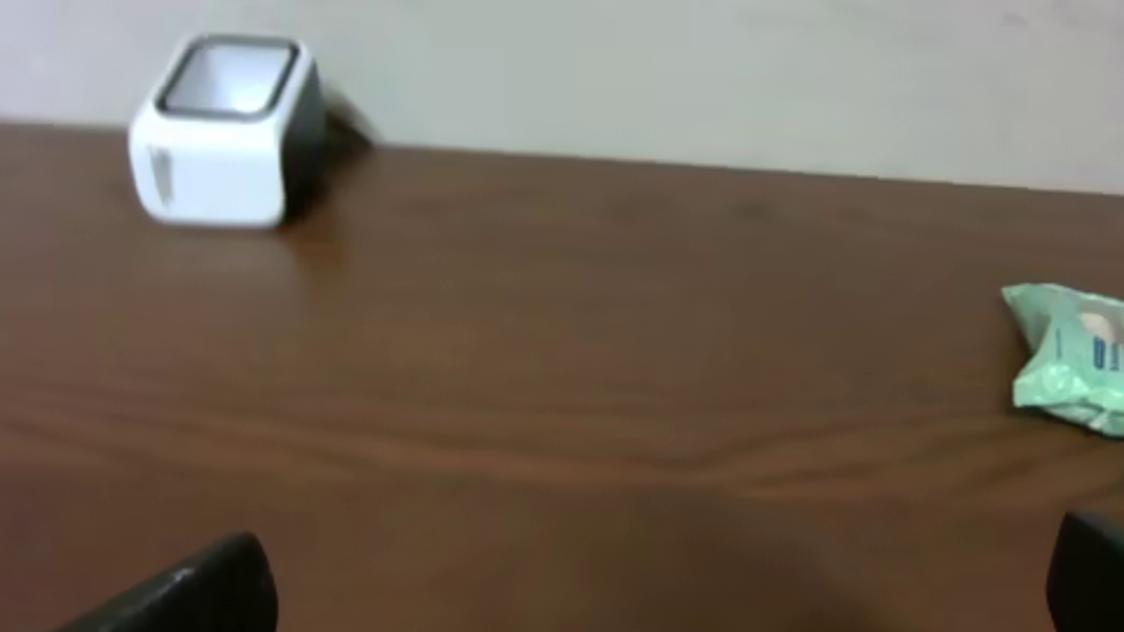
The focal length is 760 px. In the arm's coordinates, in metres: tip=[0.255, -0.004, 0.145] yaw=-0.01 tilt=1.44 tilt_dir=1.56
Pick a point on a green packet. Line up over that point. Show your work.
Green packet: at (1087, 380)
Going straight down, the gripper lands: below the image
Error right in the image: about 0.212 m
Error up in the image: about 0.225 m
Image right, in the arm's axes = (cos(yaw), sin(yaw)) = (cos(-0.01), sin(-0.01)) = (1.000, -0.010)
Image up, in the arm's axes = (-sin(yaw), cos(yaw)) = (0.010, 1.000)
Move = error right * image right + error up * image up = 0.212 * (1.000, -0.010) + 0.225 * (0.010, 1.000) = (0.214, 0.223) m
New position = tip + move = (0.255, -0.004) + (0.214, 0.223) = (0.469, 0.219) m
Length of the move = sqrt(0.214^2 + 0.223^2) = 0.309 m
Lined up already (within 0.02 m)? 0.309 >= 0.02, so no
